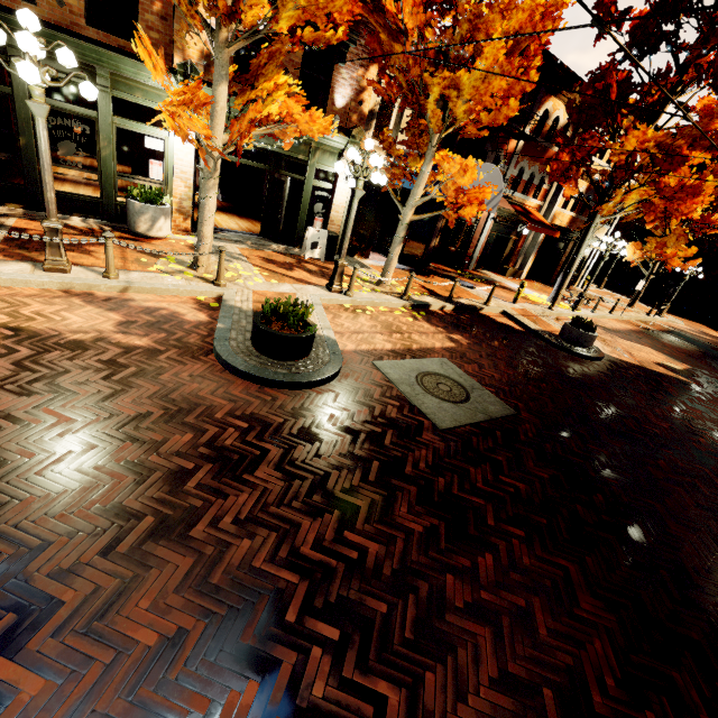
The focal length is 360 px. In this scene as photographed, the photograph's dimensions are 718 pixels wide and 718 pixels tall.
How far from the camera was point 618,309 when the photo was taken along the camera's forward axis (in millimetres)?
21703

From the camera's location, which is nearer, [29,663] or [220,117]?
[29,663]

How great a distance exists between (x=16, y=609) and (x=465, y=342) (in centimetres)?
890

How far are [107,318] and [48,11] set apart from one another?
7.20m

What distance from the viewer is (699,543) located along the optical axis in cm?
482

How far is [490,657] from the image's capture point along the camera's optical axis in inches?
114

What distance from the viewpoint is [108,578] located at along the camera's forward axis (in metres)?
2.69

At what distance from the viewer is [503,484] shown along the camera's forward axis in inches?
190

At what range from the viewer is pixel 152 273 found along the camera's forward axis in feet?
25.0

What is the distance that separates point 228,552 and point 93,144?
31901 mm

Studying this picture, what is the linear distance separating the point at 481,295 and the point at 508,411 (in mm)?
8863

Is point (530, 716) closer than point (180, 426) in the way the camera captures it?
Yes

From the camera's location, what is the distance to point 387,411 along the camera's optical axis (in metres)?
5.63

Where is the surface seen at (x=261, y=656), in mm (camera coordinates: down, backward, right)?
(2089, -2518, -681)

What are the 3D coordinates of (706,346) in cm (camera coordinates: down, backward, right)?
(-68, -1894, 1832)

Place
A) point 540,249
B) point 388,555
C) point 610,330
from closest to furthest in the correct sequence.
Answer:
point 388,555
point 610,330
point 540,249

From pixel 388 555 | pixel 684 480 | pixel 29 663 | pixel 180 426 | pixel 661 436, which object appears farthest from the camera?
pixel 661 436

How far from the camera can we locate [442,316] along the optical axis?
35.9ft

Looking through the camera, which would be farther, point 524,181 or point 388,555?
point 524,181

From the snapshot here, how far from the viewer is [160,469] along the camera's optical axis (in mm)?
3631

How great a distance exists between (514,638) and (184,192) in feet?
39.1

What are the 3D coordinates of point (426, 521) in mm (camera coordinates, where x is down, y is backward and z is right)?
(1781, -3943, 746)

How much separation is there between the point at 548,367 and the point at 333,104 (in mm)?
10060
